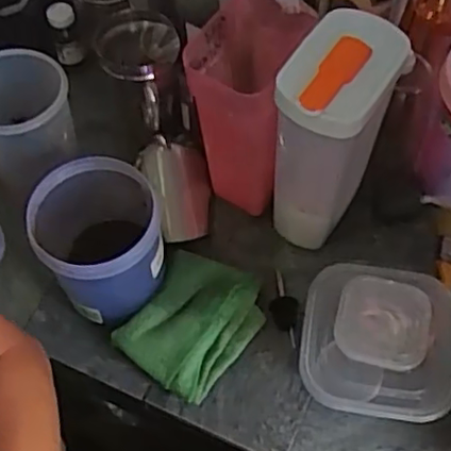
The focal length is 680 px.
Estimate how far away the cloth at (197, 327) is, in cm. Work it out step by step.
Edges: (250, 273), (162, 385)
Actual span ≈ 14.5 cm
Span in the image = sqrt((250 - 162)^2 + (385 - 273)^2) = 142 px
Distance = focal length * actual span / span in the image = 680 * 14.5 / 142 = 69.4 cm
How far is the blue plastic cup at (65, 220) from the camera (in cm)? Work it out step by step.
Edges: (96, 155), (96, 323)
Actual span ≈ 16.2 cm
Span in the image = 323 - 155 = 168 px
Distance = focal length * actual span / span in the image = 680 * 16.2 / 168 = 65.6 cm
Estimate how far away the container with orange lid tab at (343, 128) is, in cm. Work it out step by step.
Edges: (380, 16), (280, 236)
Actual span ≈ 23.4 cm
Span in the image = sqrt((380 - 280)^2 + (236 - 16)^2) = 242 px
Distance = focal length * actual span / span in the image = 680 * 23.4 / 242 = 65.8 cm
